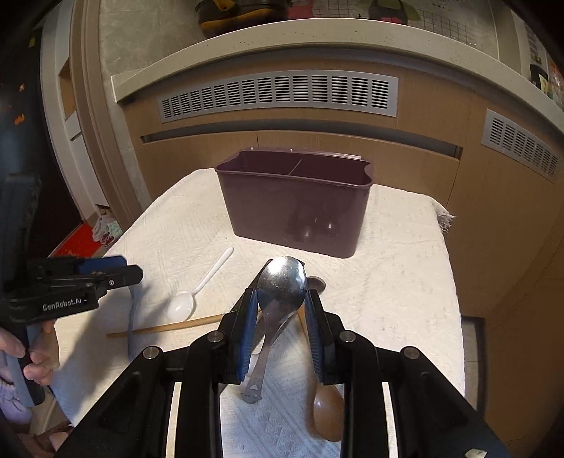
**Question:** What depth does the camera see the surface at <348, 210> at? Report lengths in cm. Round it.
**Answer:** 22 cm.

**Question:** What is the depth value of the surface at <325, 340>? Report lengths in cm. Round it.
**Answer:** 8 cm.

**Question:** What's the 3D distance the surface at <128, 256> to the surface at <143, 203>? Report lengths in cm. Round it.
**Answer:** 52 cm.

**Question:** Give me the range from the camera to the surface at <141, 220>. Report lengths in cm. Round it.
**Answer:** 37 cm.

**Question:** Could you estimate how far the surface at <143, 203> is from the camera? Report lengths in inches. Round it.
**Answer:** 28 in.

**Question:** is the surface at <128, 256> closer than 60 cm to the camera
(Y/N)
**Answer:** Y.

